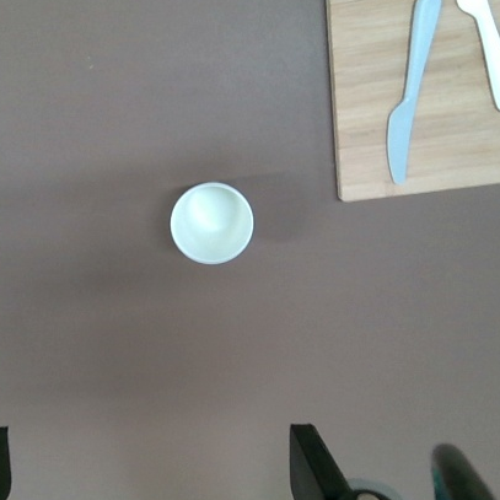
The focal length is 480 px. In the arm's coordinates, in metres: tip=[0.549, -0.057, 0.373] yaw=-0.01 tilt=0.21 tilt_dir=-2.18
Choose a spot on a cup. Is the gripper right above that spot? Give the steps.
Cup: pixel (211, 220)
Spot straight below the gripper: (205, 226)
Error right in the image ≈ 0.006 m
Error up in the image ≈ 0.006 m
Image right, in the arm's axes = (cos(yaw), sin(yaw)) = (cos(-0.01), sin(-0.01)) = (1.000, -0.010)
Image up, in the arm's axes = (-sin(yaw), cos(yaw)) = (0.010, 1.000)
Move = error right · image right + error up · image up = 0.006 · (1.000, -0.010) + 0.006 · (0.010, 1.000) = (0.006, 0.006) m
Target = tip + move = (0.549, -0.057) + (0.006, 0.006) = (0.555, -0.051) m
Length of the move = √(0.006² + 0.006²) = 0.008 m
Lined up (within 0.02 m)? 0.008 < 0.02, so yes
